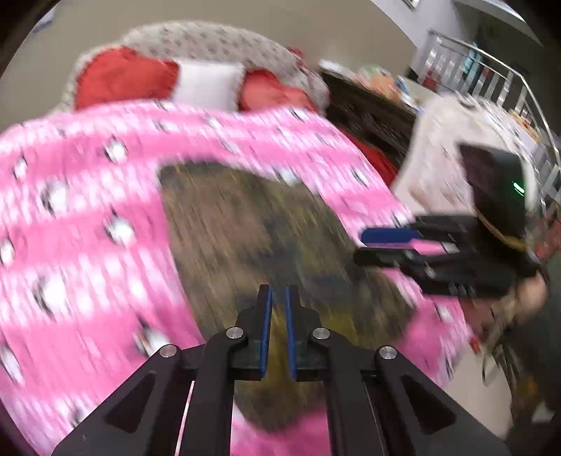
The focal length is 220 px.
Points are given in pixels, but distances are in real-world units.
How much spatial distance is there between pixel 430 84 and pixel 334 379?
2476 mm

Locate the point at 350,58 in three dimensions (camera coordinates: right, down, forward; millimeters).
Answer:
(495, -1224, 1065)

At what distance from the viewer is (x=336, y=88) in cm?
109.6

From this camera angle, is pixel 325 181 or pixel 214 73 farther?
pixel 214 73

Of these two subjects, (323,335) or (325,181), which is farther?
(325,181)

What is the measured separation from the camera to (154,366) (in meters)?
0.056

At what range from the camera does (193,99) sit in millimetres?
602

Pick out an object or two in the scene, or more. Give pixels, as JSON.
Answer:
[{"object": "pink penguin blanket", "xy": [88, 246]}, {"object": "small brown-and-yellow patterned garment", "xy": [267, 246]}]

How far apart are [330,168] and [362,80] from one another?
3.695ft

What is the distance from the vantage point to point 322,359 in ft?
0.228

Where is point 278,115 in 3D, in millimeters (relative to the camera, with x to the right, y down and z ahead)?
(0, -341, 551)

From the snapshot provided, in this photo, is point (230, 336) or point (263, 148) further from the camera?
point (263, 148)

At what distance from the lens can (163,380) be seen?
0.169 ft

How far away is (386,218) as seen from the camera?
406 mm

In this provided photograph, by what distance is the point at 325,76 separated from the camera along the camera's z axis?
1.109 meters

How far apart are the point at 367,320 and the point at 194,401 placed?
0.710 feet

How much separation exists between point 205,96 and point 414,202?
836 millimetres

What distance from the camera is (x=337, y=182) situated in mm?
424
